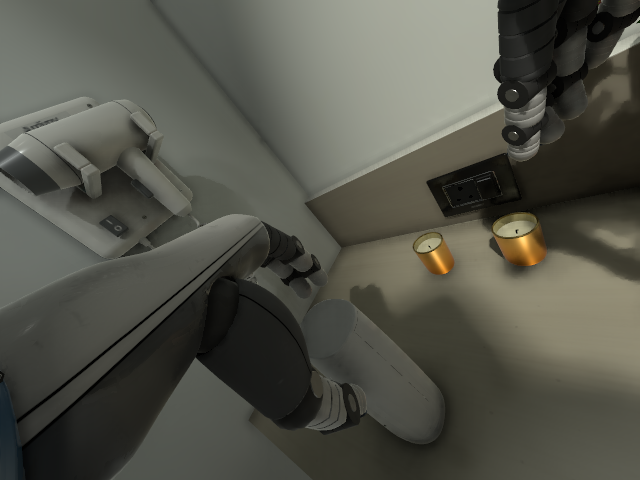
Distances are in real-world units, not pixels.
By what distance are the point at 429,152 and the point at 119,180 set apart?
0.492 meters

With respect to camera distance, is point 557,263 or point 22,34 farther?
point 22,34

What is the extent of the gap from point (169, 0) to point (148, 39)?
0.083 m

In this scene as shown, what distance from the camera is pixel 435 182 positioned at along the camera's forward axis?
41.4cm

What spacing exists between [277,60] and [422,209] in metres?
0.399

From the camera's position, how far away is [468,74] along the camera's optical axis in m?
0.322

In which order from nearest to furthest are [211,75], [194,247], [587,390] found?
[194,247], [587,390], [211,75]

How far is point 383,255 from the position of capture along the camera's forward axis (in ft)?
1.767

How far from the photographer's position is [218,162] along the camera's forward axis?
1.595 feet

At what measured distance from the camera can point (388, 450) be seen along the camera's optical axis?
26.8cm

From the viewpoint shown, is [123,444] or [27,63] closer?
[123,444]

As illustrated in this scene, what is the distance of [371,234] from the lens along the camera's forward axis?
0.594m

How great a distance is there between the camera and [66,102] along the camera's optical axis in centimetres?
32.2

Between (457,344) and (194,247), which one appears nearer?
(194,247)

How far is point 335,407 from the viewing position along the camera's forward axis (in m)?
0.133

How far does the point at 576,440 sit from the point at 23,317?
1.158 feet

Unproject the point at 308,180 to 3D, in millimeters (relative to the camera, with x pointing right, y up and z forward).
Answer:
(-30, 156, 602)

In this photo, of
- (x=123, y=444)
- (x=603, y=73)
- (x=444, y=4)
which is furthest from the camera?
(x=444, y=4)

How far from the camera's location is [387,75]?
36.5 cm

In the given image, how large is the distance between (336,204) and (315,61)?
287 millimetres

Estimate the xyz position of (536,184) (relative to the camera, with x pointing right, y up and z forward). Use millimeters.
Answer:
(333, 85, 352)

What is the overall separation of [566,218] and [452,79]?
261 millimetres

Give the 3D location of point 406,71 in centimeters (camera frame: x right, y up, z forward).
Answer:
(13.3, 25.8, 35.1)
